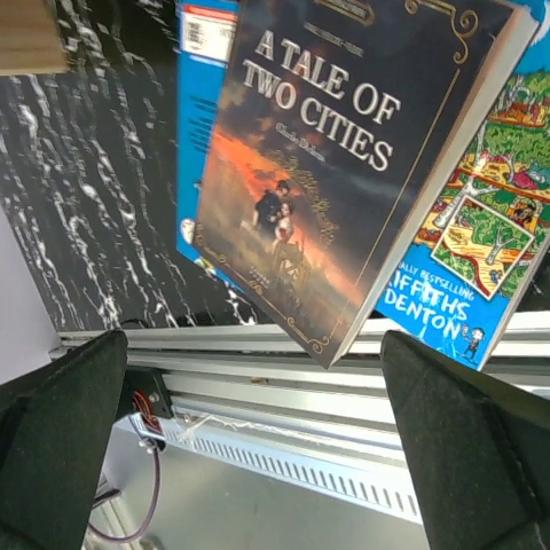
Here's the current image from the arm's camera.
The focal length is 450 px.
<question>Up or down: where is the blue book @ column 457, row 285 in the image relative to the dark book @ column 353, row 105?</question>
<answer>Down.</answer>
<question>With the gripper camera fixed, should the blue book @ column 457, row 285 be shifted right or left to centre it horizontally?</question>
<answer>Left.</answer>
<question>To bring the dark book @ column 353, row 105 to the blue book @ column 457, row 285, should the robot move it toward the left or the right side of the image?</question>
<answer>Right.</answer>
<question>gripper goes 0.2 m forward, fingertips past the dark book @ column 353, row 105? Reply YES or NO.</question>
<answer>YES.</answer>
